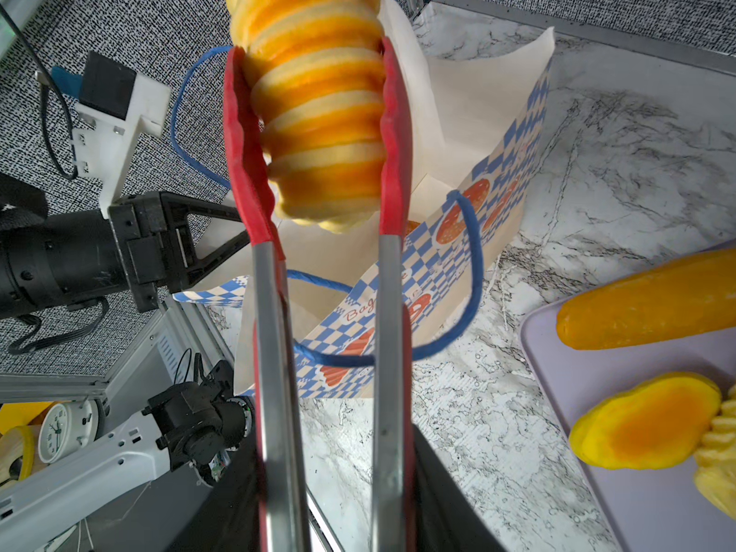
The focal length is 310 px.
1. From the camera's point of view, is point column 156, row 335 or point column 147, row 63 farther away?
point column 156, row 335
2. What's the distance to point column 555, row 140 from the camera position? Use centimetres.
44.3 centimetres
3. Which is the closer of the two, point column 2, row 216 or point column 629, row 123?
point column 2, row 216
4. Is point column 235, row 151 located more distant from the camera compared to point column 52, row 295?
no
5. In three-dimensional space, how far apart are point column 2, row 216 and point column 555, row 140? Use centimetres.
56.5 centimetres
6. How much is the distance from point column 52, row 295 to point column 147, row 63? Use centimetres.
38.0 centimetres
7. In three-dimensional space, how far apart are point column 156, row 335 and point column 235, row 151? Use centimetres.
67.6 centimetres
